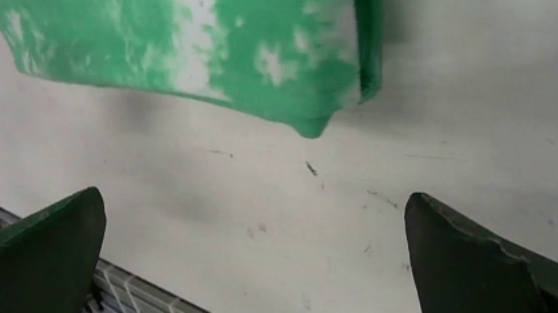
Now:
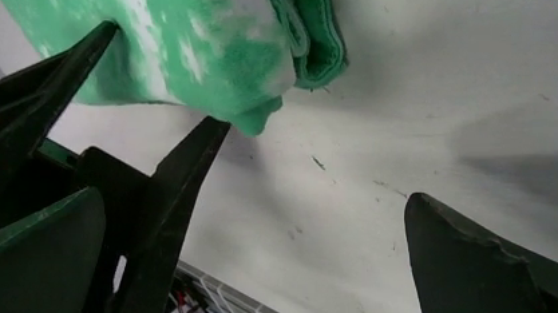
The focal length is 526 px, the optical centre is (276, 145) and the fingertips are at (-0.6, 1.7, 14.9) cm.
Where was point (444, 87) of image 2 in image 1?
[467, 122]
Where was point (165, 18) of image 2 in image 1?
[241, 23]
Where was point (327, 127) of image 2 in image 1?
[333, 139]
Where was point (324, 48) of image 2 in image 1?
[365, 74]
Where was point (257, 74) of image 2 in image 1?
[337, 88]
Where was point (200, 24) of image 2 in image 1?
[304, 39]
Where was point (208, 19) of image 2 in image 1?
[313, 36]
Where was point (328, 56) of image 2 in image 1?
[367, 81]
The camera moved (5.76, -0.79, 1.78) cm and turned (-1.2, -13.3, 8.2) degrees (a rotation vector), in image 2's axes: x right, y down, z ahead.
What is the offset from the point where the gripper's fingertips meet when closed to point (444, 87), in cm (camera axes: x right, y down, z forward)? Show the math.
In image 1: (467, 122)
Lens distortion: small
With the camera's turn undone = (467, 122) rotated by (1.2, 13.3, -8.2) degrees = (614, 68)
Disparity in x = 614 - 444 = 170 px
Pixels from centre = 614 - 276 = 338 px
Depth = (focal length * move right - pixels from centre * move ahead) / disparity = (526 * 5.76 - 338 * 1.78) / 170 = (3029.76 - 601.64) / 170 = 2428.12 / 170 = 14.3 cm
Right of the camera = (x - centre x) * depth / focal length = (444 - 276) * 14.3 / 526 = 4.6 cm
Down from the camera = (y - centre y) * depth / focal length = (87 - 145) * 14.3 / 526 = -1.6 cm
From the fingertips = (right, down, depth) - fingertips = (4.6, -1.6, 14.3) - (-0.6, 1.7, 14.9) = (5.2, -3.3, -0.6) cm
Would the fingertips close on that exact spot? no
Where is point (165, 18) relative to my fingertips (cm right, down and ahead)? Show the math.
In image 1: (241, 23)
Lens distortion: small
With the camera's turn undone = (241, 23) rotated by (1.2, 13.3, -8.2) degrees = (345, 8)
Disparity in x = 345 - 165 = 180 px
Pixels from centre = 345 - 276 = 69 px
Depth = (focal length * move right - pixels from centre * move ahead) / disparity = (526 * 5.76 - 69 * 1.78) / 180 = (3029.76 - 122.82) / 180 = 2906.94 / 180 = 16.1 cm
Right of the camera = (x - centre x) * depth / focal length = (165 - 276) * 16.1 / 526 = -3.4 cm
Down from the camera = (y - centre y) * depth / focal length = (18 - 145) * 16.1 / 526 = -3.9 cm
From the fingertips = (right, down, depth) - fingertips = (-3.4, -3.9, 16.1) - (-0.6, 1.7, 14.9) = (-2.8, -5.6, 1.2) cm
Would the fingertips close on that exact spot? no
